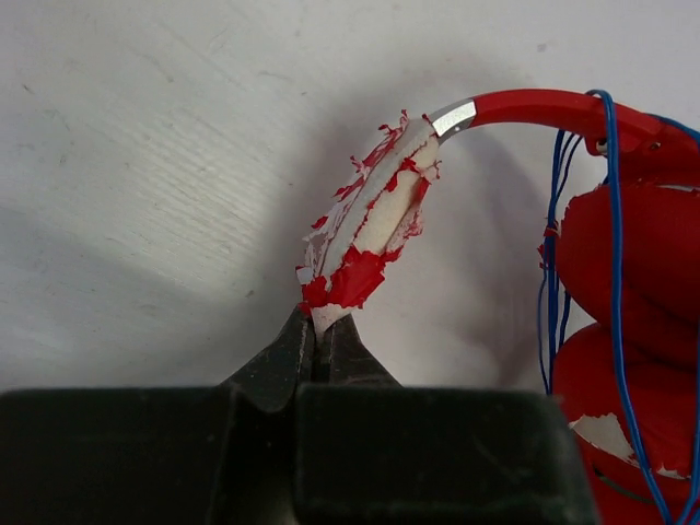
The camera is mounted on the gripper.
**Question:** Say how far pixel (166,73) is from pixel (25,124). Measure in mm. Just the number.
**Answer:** 39

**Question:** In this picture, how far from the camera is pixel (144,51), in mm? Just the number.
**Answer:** 119

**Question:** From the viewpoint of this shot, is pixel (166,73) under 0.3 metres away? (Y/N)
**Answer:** Y

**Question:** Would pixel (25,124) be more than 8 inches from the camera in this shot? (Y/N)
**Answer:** N

